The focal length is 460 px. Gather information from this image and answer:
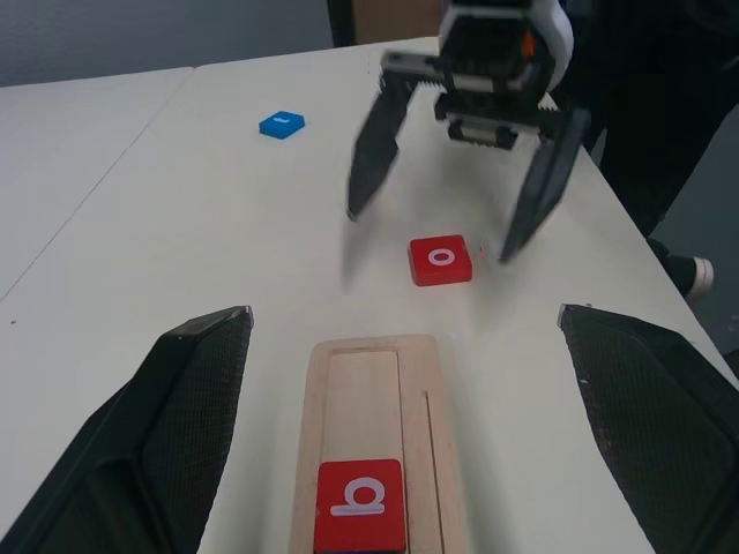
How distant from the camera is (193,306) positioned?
252 millimetres

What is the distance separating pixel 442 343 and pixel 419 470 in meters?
0.07

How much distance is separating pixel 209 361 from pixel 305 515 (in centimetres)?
10.6

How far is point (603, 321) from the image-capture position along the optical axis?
0.288 ft

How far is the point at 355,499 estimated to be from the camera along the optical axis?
15.7cm

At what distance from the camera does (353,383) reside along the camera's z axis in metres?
0.20

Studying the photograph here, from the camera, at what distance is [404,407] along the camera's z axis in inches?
7.63

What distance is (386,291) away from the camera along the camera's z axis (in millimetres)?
250

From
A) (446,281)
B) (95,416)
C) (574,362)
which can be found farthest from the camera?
(446,281)

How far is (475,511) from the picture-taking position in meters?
0.17

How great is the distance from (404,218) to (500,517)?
0.599 ft

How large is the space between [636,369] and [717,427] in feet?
0.05

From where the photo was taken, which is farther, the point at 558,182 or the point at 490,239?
the point at 490,239

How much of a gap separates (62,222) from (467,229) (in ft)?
0.96

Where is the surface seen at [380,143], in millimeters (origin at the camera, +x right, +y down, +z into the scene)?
(5, -68, 228)

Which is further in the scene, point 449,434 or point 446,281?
point 446,281

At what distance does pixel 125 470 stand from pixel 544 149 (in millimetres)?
191

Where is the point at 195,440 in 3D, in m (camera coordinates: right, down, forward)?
(-0.028, 0.026, 0.072)

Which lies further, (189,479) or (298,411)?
(298,411)

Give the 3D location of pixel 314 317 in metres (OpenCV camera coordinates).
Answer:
(-0.029, 0.020, 0.237)

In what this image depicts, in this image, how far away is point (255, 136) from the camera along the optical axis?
0.41m

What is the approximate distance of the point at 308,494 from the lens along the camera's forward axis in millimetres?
164

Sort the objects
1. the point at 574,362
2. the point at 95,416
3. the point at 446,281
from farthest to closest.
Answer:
1. the point at 446,281
2. the point at 574,362
3. the point at 95,416
